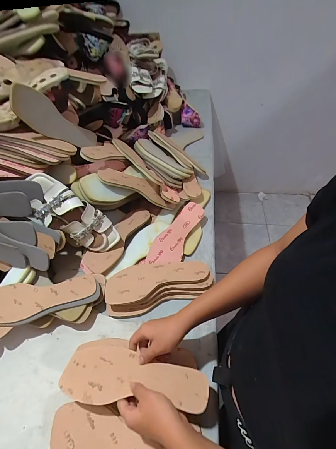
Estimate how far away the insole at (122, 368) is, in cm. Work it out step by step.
Endpoints: (62, 373), (209, 386)
Physical span ≈ 25.4 cm
Span in the image = sqrt((209 - 62)^2 + (386 - 373)^2) = 148 px
Focal length ≈ 240 px
Distance from the camera = focal length * physical span / span in the image = 240 * 25.4 / 148 = 41.2 cm
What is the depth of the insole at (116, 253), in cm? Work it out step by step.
Endpoints: (147, 211), (85, 273)
Physical span ≈ 23.9 cm
Span in the image = sqrt((147 - 85)^2 + (273 - 211)^2) = 88 px
Distance from the camera = focal length * physical span / span in the image = 240 * 23.9 / 88 = 65.2 cm
